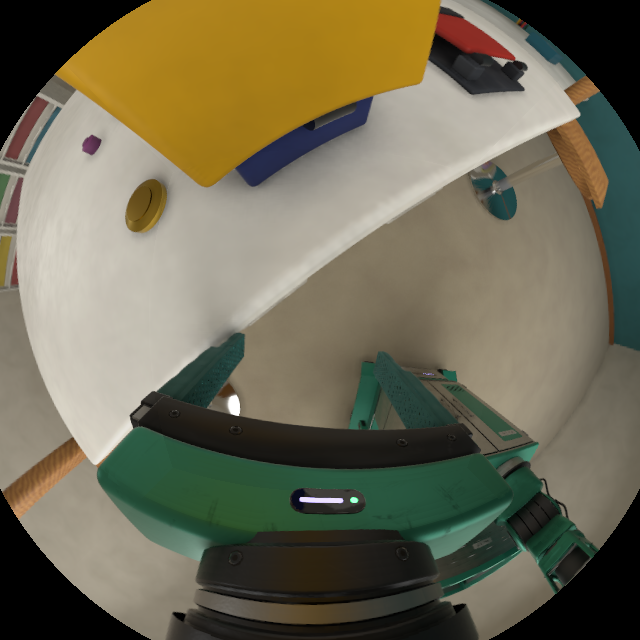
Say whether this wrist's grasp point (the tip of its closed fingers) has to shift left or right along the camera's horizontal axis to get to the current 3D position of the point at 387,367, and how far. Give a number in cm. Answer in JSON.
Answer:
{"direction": "right", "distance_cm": 6.6}

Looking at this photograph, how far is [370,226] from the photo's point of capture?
16.0 centimetres

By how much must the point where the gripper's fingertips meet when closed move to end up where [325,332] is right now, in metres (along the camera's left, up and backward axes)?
(-0.036, -0.028, -0.868)

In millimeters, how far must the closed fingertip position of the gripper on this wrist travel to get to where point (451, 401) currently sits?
696

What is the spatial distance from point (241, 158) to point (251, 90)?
37 millimetres

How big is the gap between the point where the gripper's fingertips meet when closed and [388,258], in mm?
940

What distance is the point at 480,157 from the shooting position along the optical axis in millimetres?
139

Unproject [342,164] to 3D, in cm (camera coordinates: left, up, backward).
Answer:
(-1.8, 12.5, -14.4)

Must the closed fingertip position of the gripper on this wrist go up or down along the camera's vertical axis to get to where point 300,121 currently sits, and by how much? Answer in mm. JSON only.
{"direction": "up", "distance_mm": 132}

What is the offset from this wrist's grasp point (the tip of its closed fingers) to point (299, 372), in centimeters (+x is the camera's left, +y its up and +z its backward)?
(9.8, -24.0, -90.4)

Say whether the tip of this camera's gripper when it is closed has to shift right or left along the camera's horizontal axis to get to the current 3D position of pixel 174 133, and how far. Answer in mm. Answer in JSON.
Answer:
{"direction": "left", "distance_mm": 45}

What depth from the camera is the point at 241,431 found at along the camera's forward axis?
2.47 inches

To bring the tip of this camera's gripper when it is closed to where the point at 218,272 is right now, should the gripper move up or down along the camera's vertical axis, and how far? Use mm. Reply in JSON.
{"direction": "up", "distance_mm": 71}

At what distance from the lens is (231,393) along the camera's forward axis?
43.95 inches

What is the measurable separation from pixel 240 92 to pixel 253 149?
0.111 ft

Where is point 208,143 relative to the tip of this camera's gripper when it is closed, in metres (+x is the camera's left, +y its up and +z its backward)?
(0.038, 0.107, 0.144)

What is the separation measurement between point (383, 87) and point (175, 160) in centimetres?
11.8

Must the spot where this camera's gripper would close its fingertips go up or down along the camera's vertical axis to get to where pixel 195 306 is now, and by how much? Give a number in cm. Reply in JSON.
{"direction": "up", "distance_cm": 4.5}

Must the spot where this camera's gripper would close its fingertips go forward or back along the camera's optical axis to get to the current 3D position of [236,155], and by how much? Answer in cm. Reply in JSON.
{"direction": "back", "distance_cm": 12.8}

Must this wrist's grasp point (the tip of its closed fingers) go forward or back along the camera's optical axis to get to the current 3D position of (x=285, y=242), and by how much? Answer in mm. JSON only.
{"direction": "back", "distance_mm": 50}
